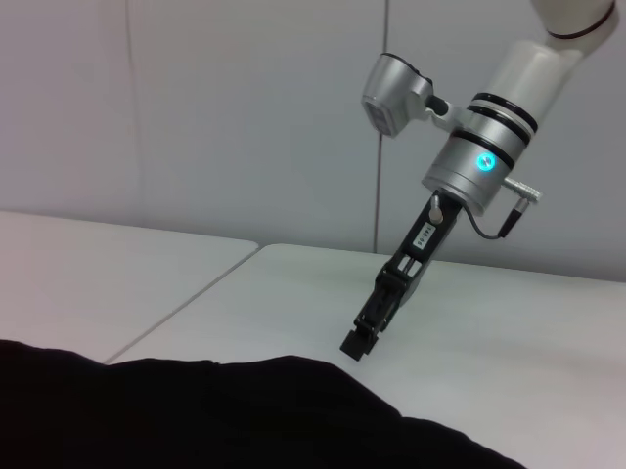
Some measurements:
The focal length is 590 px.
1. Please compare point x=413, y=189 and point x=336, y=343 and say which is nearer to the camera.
Point x=336, y=343.
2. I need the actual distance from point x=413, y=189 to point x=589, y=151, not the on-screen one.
Around 22.4 cm.
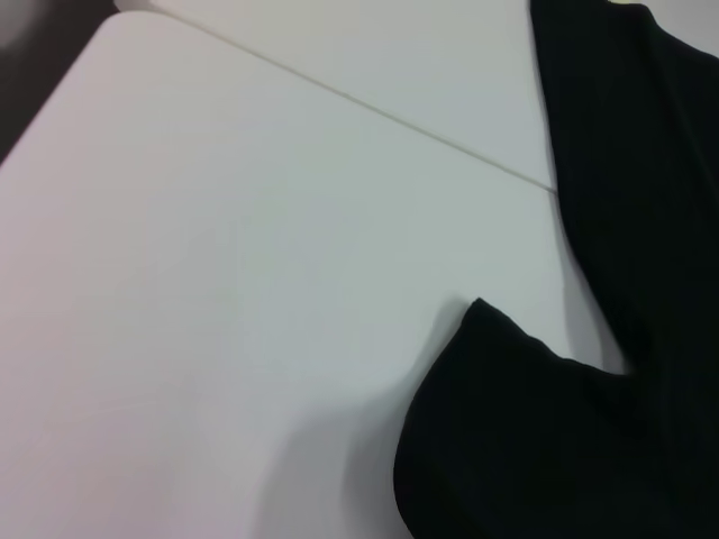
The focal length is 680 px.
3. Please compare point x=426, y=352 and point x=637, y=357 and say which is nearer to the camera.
Point x=426, y=352.
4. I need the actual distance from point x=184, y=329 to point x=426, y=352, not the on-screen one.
Around 10.0 cm.
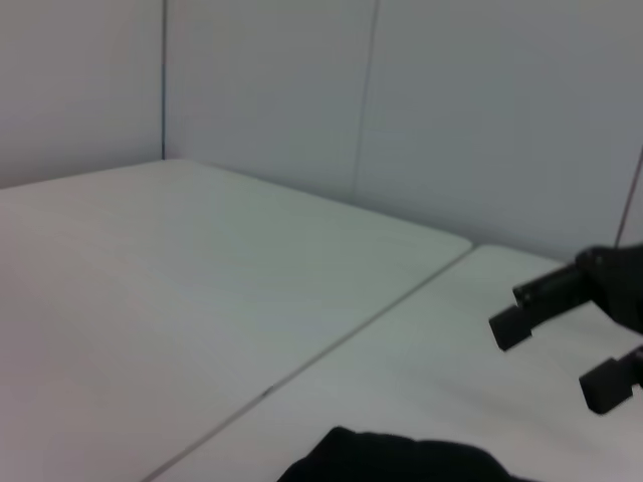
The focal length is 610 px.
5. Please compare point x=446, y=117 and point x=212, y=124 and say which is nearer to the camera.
Point x=446, y=117.
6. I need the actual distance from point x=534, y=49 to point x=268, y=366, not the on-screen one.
Around 52.8 cm.
